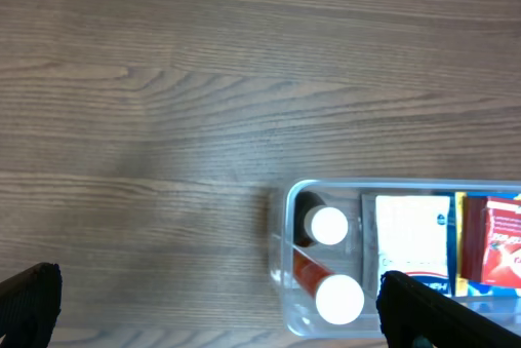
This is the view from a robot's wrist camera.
**Quick one: gripper-relative move to the white ribbed cap @ <338, 295>, all three components?**
85 millimeters right, 113 millimeters down, 98 millimeters forward

